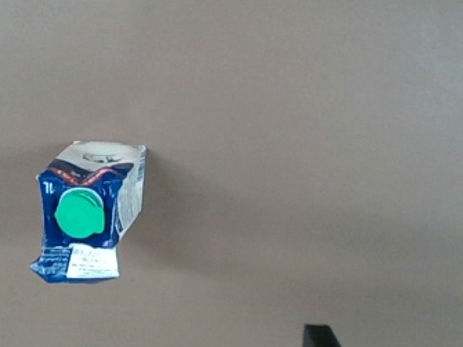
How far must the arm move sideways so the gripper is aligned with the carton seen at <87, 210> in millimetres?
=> Roughly 52 mm left for the carton seen at <87, 210>.
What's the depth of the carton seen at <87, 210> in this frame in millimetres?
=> It's 352 mm away.
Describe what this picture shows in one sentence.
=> A blue and white drink carton with a green cap sits on a plain brownish-grey surface, with a small dark object at the bottom edge.
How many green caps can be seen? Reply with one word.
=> One
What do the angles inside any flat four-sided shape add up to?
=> They add up to 360 degrees.
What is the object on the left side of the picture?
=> A drink carton
